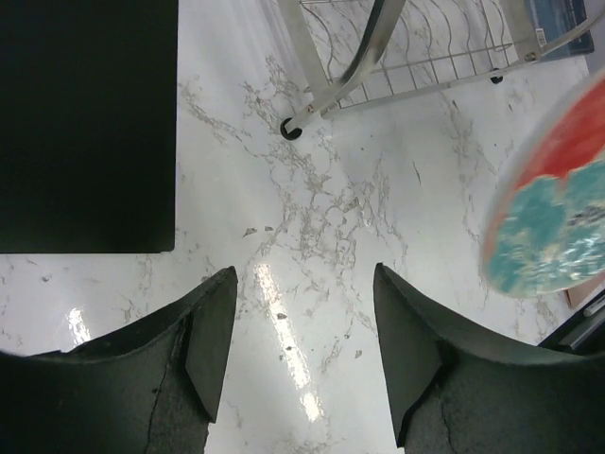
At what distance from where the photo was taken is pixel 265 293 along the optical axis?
372 mm

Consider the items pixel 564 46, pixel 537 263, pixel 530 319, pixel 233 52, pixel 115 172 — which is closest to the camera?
pixel 537 263

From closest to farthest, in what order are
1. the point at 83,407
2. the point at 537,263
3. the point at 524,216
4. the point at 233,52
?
the point at 83,407 < the point at 524,216 < the point at 537,263 < the point at 233,52

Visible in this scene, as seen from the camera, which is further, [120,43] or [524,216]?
[120,43]

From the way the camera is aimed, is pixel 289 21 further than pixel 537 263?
Yes

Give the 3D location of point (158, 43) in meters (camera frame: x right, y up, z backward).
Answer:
(-0.140, 0.174, -0.344)

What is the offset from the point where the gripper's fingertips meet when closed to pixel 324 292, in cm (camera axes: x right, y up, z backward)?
(2.0, -5.1, -25.3)

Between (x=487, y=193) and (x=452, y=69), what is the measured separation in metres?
0.187

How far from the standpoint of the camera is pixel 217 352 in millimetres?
117

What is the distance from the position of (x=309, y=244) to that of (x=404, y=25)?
1.092 ft

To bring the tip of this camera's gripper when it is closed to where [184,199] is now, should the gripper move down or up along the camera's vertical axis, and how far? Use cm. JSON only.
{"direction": "up", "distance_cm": 4.6}

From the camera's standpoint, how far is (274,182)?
0.388m

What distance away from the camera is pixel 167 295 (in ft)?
1.083

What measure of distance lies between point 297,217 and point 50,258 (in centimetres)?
22.3

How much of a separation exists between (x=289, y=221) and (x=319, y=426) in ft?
0.708

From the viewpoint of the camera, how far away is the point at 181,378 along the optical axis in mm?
84

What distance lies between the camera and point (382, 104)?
0.465m

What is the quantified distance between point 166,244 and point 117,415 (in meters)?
0.289

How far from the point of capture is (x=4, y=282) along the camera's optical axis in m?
0.278

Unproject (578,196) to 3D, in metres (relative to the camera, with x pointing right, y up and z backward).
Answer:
(0.171, 0.020, -0.232)

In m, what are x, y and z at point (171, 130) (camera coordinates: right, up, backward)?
(-0.127, 0.090, -0.344)

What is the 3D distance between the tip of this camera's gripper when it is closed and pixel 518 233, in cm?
17.0

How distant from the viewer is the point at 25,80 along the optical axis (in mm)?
291

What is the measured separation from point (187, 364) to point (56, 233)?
269 mm

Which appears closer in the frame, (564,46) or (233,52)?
(233,52)

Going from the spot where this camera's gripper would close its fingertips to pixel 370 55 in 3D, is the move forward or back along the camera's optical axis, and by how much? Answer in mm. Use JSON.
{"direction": "forward", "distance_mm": 116}

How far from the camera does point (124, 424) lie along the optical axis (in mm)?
63
